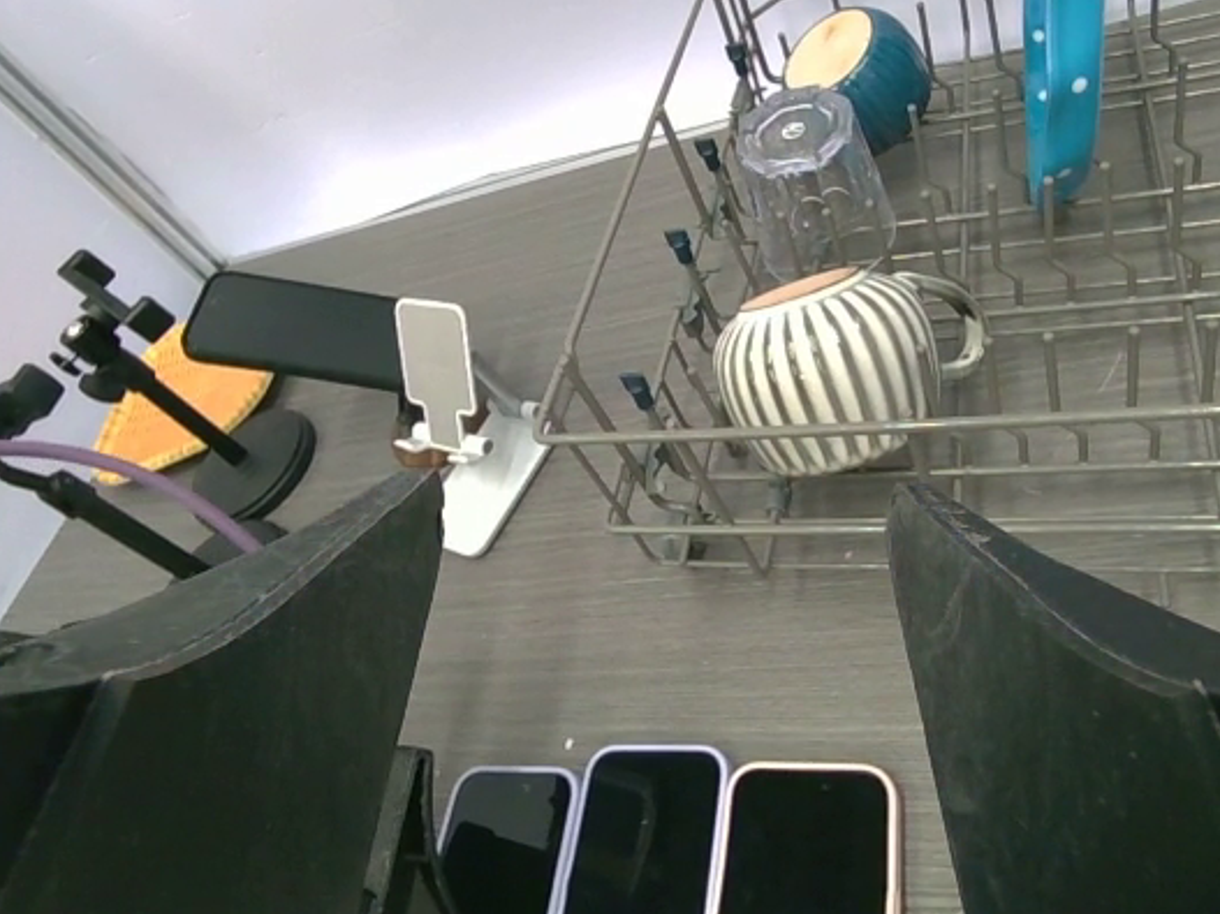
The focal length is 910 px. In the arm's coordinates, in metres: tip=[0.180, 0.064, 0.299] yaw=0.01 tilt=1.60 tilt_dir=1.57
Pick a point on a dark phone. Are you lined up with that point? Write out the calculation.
Dark phone: pixel (512, 813)
Where the gripper would land if lowered straight down: (985, 900)
Gap right in the picture ≈ -0.211 m
Gap up in the picture ≈ 0.055 m
Picture right, in the arm's axes = (cos(yaw), sin(yaw)) = (cos(0.01), sin(0.01)) = (1.000, 0.010)
Picture up, in the arm's axes = (-sin(yaw), cos(yaw)) = (-0.010, 1.000)
Move = gap right × picture right + gap up × picture up = -0.211 × (1.000, 0.010) + 0.055 × (-0.010, 1.000) = (-0.212, 0.053) m
New position = tip + move = (0.180, 0.064) + (-0.212, 0.053) = (-0.032, 0.117) m
Distance to move = √((-0.212)² + 0.053²) = 0.219 m
Lined up (within 0.02 m)? 0.219 ≥ 0.02, so no
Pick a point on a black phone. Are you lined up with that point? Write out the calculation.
Black phone: pixel (809, 831)
Where the gripper would land if lowered straight down: (985, 900)
Gap right in the picture ≈ -0.064 m
Gap up in the picture ≈ 0.030 m
Picture right, in the arm's axes = (cos(yaw), sin(yaw)) = (cos(0.01), sin(0.01)) = (1.000, 0.010)
Picture up, in the arm's axes = (-sin(yaw), cos(yaw)) = (-0.010, 1.000)
Move = gap right × picture right + gap up × picture up = -0.064 × (1.000, 0.010) + 0.030 × (-0.010, 1.000) = (-0.064, 0.029) m
New position = tip + move = (0.180, 0.064) + (-0.064, 0.029) = (0.116, 0.093) m
Distance to move = √((-0.064)² + 0.029²) = 0.070 m
Lined up (within 0.02 m)? 0.070 ≥ 0.02, so no
